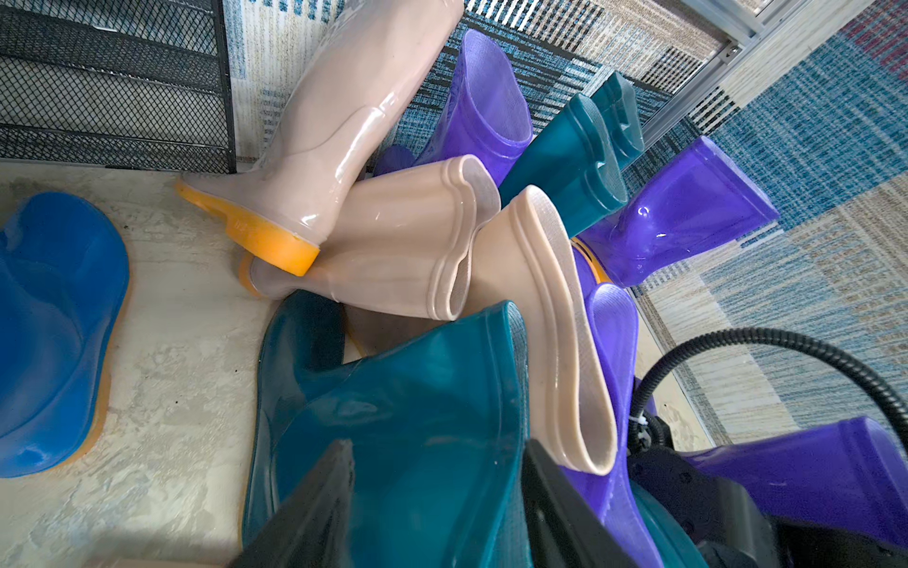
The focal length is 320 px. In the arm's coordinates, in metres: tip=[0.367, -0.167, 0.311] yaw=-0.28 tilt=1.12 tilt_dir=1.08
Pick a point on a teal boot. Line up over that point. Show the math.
Teal boot: pixel (427, 405)
Spot straight below the gripper: (320, 494)
Error right in the picture ≈ 0.037 m
Error up in the picture ≈ 0.041 m
Picture right, in the arm's axes = (cos(yaw), sin(yaw)) = (cos(-0.28), sin(-0.28)) = (0.961, -0.276)
Picture up, in the arm's axes = (-sin(yaw), cos(yaw)) = (0.276, 0.961)
Move = error right × picture right + error up × picture up = 0.037 × (0.961, -0.276) + 0.041 × (0.276, 0.961) = (0.047, 0.029) m
Goal = tip + move = (0.367, -0.167) + (0.047, 0.029) = (0.414, -0.138) m
Distance to move = √(0.047² + 0.029²) = 0.055 m
Lined up before the move (within 0.02 m)? 0.055 ≥ 0.02, so no
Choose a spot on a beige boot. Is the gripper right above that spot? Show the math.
Beige boot: pixel (279, 204)
Spot straight below the gripper: (320, 494)
Error right in the picture ≈ -0.090 m
Error up in the picture ≈ 0.181 m
Picture right, in the arm's axes = (cos(yaw), sin(yaw)) = (cos(-0.28), sin(-0.28)) = (0.961, -0.276)
Picture up, in the arm's axes = (-sin(yaw), cos(yaw)) = (0.276, 0.961)
Move = error right × picture right + error up × picture up = -0.090 × (0.961, -0.276) + 0.181 × (0.276, 0.961) = (-0.037, 0.199) m
Goal = tip + move = (0.367, -0.167) + (-0.037, 0.199) = (0.330, 0.032) m
Distance to move = √((-0.037)² + 0.199²) = 0.202 m
Lined up (within 0.02 m)? 0.202 ≥ 0.02, so no
